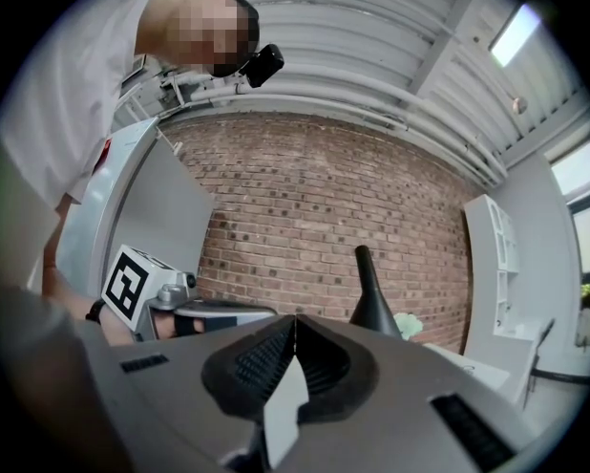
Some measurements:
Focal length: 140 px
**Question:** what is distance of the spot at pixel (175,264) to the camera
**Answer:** 505 millimeters

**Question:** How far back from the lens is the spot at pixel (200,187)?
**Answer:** 617 millimeters

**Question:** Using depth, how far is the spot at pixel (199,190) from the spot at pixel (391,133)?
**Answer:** 1760 millimeters

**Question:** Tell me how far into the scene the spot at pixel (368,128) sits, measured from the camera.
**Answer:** 1122 millimeters

